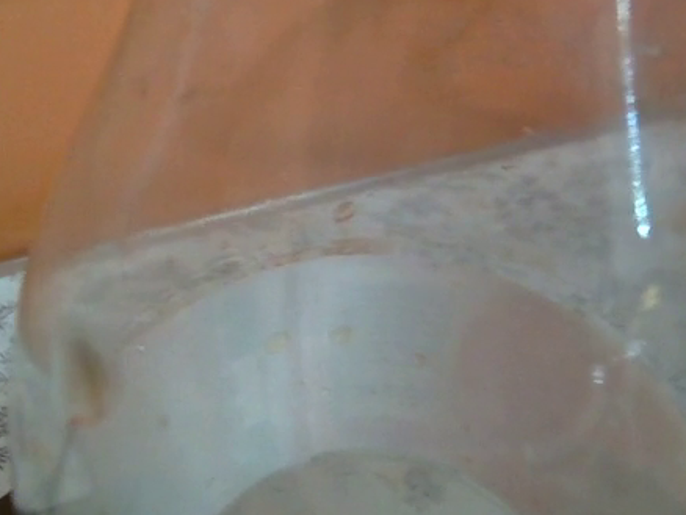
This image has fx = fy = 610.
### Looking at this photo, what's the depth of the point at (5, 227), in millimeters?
367 mm

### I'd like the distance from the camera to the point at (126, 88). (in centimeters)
35.0 cm

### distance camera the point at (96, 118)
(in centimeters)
35.4 cm

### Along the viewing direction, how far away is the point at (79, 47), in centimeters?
33.1 cm

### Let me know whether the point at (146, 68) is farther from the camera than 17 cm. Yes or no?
yes

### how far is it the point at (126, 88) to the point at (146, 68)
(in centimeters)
1.7 cm

